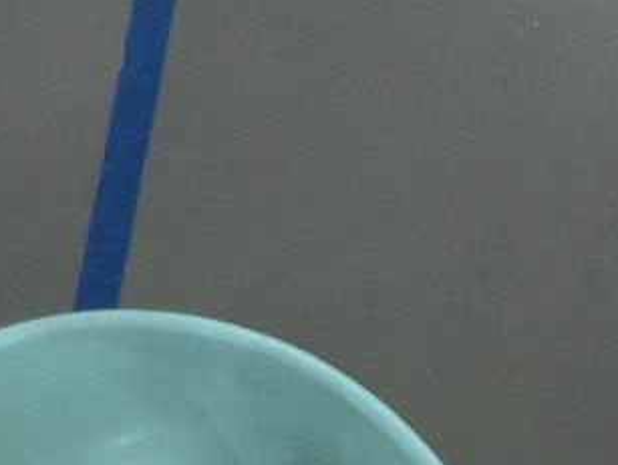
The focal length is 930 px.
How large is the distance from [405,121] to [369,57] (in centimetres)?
1.8

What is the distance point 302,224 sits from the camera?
21.8cm

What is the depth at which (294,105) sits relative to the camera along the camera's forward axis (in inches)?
8.63

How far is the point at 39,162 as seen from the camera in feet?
0.747

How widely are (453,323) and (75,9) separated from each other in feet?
0.381

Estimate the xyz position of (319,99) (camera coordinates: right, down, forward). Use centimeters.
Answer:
(0.2, -3.1, 21.8)

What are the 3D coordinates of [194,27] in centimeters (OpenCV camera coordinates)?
(-2.7, -4.9, 22.3)

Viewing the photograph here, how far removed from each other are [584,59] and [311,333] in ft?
0.295

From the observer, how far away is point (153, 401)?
19.7 cm

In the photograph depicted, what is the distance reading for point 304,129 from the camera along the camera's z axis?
21.9 cm

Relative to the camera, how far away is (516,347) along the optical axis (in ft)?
0.687

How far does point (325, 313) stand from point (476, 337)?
0.115 feet

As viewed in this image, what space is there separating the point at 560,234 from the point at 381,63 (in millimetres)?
58

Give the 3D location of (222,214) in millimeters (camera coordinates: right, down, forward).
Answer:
(-20, -4, 221)

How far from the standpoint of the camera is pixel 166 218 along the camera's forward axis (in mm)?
223

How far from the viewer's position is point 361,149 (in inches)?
8.52

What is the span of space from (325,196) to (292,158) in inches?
0.46

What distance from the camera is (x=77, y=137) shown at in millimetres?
227
